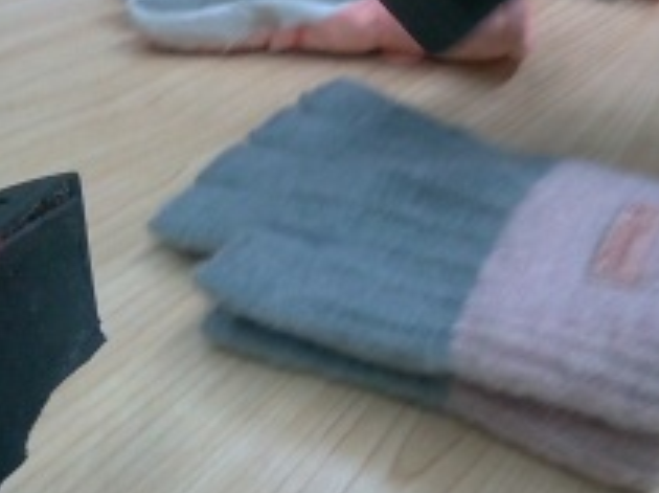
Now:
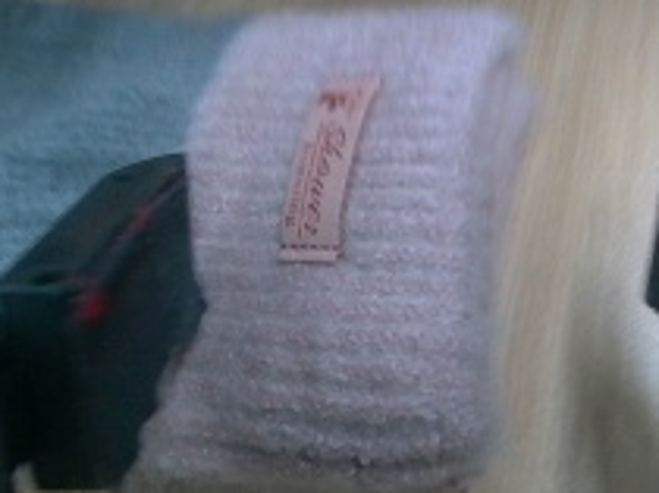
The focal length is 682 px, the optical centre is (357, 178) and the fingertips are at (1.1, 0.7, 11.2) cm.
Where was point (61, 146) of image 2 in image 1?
[430, 179]
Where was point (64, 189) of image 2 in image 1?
[420, 204]
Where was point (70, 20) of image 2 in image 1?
[422, 120]
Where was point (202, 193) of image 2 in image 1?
[534, 228]
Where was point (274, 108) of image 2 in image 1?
[591, 203]
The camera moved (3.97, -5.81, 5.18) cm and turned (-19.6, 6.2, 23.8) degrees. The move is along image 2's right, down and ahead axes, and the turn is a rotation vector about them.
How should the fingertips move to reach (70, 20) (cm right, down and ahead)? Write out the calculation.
Same point in image 1: (422, 120)
Lens distortion: small
Without the rotation = (422, 120) rotated by (19.6, -6.2, -23.8) degrees = (269, -133)
Parallax in x = 269 − 70 = 199 px
Pixels from centre = 269 − 357 = -88 px
Depth = (focal length × move right − pixels from centre × move ahead) / parallax = (682 × 3.97 − (-88) × 5.18) / 199 = (2707.54 − (-455.84)) / 199 = 3163.38 / 199 = 15.9 cm
Right of the camera = (x − centre x) × depth / focal length = (70 − 357) × 15.9 / 682 = -6.7 cm
Down from the camera = (y − centre y) × depth / focal length = (20 − 178) × 15.9 / 682 = -3.7 cm
From the fingertips = (right, down, depth) − fingertips = (-6.7, -3.7, 15.9) − (1.1, 0.7, 11.2) = (-7.8, -4.4, 4.7) cm
Is that point where the fingertips would close? no
